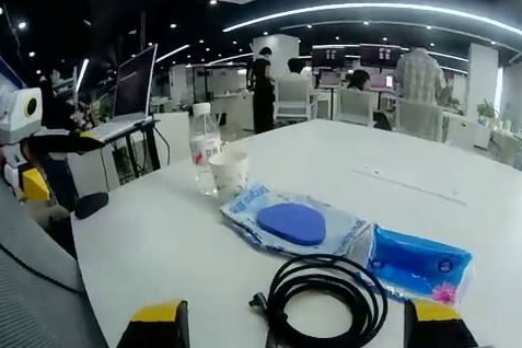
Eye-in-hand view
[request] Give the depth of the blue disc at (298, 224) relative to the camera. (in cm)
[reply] 33.2 centimetres
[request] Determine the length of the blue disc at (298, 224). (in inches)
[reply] 4.2 inches
